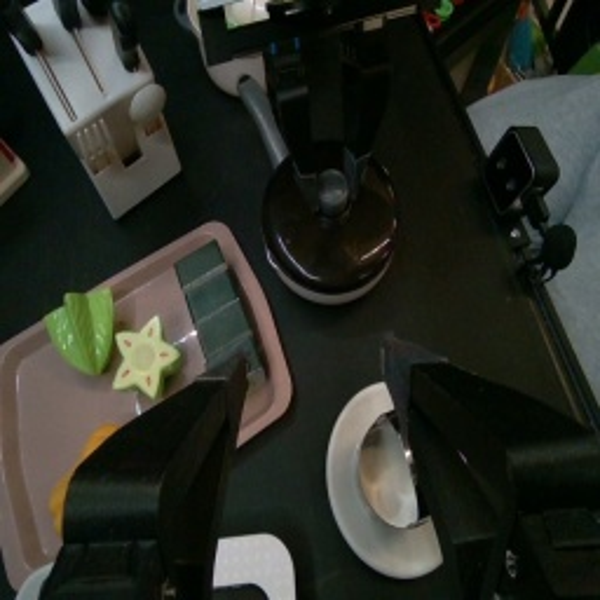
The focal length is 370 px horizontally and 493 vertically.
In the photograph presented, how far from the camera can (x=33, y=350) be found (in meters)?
0.307

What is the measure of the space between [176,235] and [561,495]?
334 millimetres

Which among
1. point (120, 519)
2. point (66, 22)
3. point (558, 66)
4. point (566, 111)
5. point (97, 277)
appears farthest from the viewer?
point (558, 66)

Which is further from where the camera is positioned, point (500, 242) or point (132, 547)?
point (500, 242)

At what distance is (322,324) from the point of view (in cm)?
31.5

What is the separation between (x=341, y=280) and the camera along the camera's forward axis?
278mm

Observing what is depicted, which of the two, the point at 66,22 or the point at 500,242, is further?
the point at 500,242

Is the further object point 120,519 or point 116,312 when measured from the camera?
point 116,312

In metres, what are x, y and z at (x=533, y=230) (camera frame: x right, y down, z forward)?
(0.212, -0.049, 0.334)

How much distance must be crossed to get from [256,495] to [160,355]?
10.6 centimetres

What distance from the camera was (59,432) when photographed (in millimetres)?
287

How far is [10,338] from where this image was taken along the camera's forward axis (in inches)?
12.50

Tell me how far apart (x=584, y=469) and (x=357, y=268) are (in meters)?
0.213

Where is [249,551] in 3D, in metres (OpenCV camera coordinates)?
(-0.032, 0.115, 0.224)

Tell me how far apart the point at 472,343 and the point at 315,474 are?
0.154 m

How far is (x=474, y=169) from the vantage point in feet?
1.197

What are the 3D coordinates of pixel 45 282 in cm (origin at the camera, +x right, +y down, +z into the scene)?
(-23.6, -1.4, 33.6)

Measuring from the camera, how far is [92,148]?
0.906ft

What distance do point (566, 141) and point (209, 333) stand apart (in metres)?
0.588

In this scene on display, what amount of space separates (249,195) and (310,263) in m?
0.116

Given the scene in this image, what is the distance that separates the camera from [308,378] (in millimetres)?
300

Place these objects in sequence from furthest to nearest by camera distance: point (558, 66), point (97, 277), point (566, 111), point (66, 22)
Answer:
point (558, 66), point (566, 111), point (97, 277), point (66, 22)

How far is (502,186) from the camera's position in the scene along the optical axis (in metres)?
0.335
